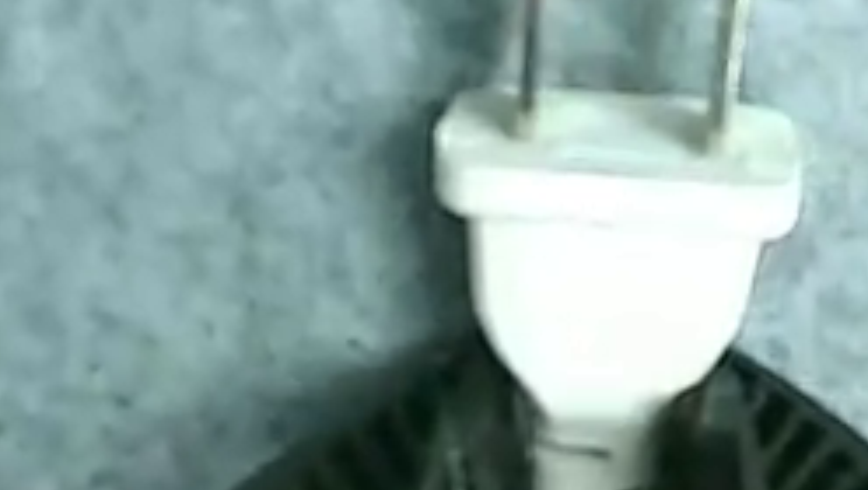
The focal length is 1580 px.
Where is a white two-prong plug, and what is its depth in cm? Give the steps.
Location: (628, 211)
Edge pixels: (475, 294), (793, 223)
Size in the image = √((793 − 475)² + (294 − 223)²) = 326 px
Actual size ≈ 2.1 cm
Depth = focal length × actual size ÷ size in the image = 1580 × 2.1 ÷ 326 = 10.2 cm
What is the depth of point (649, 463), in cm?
11.0
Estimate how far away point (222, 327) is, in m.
0.110
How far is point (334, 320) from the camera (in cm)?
11.0
